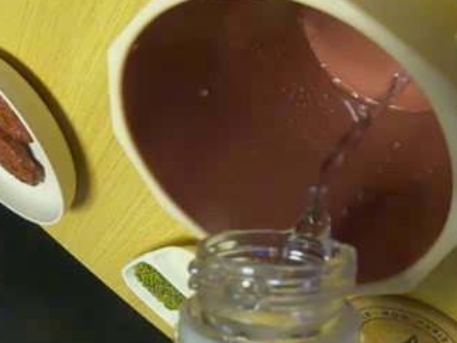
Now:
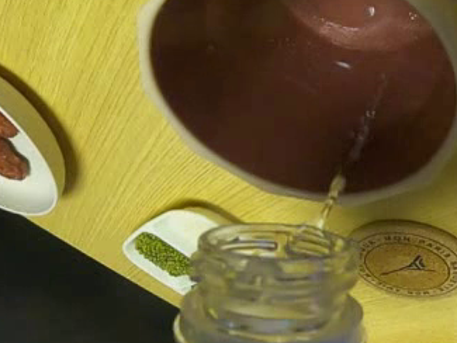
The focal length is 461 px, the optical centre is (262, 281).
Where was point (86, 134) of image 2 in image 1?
[100, 153]
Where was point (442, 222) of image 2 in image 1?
[443, 305]
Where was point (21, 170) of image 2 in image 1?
[35, 177]
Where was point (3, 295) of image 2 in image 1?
[0, 294]
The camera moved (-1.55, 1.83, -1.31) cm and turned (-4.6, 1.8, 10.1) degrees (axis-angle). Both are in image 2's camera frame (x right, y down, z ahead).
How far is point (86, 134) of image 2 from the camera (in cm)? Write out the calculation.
Same point in image 1: (100, 153)
Lens distortion: too large to triangulate
Depth by eye ≈ 32.0 cm
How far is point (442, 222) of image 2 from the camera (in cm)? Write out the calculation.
Same point in image 1: (443, 305)
Lens distortion: too large to triangulate
Depth by eye ≈ 27.5 cm
